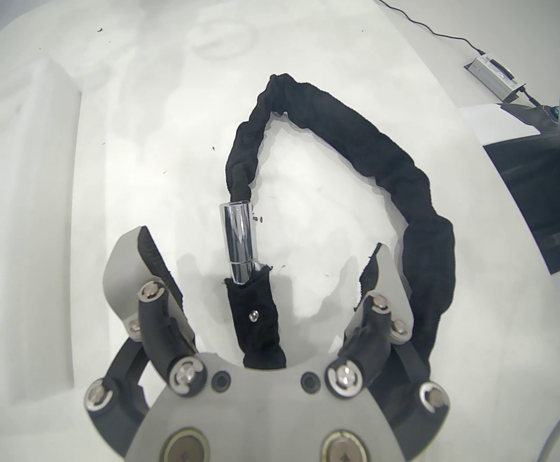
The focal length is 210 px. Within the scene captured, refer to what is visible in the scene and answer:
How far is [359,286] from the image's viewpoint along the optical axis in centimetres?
13.7

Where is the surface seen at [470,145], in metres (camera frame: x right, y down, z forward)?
(0.170, -0.075, 0.164)

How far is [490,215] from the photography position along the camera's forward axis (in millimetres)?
145

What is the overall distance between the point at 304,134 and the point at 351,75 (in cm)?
8.7

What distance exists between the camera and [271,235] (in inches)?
6.03

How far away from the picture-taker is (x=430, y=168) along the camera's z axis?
0.16m

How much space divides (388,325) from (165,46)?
0.34 metres

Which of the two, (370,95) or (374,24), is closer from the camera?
(370,95)

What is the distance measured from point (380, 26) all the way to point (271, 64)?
13.9 cm

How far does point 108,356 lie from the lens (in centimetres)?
13.2

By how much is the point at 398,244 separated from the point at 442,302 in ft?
0.14

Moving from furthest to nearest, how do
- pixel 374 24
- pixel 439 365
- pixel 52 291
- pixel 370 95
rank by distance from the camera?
pixel 374 24, pixel 370 95, pixel 52 291, pixel 439 365

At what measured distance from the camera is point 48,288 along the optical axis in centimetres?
14.2

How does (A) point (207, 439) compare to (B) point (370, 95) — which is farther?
(B) point (370, 95)

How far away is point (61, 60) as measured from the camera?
0.798ft

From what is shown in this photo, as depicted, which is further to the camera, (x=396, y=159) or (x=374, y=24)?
(x=374, y=24)

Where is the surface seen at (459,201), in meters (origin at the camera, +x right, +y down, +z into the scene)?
(0.143, -0.025, 0.150)

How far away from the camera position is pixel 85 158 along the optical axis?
0.611 ft

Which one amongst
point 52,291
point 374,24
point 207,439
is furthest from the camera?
point 374,24

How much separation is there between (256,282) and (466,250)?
14.7cm

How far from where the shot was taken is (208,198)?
0.16 m

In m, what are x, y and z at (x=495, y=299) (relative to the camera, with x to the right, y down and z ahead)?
(0.150, 0.042, 0.127)

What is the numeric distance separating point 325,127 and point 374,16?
19.8cm
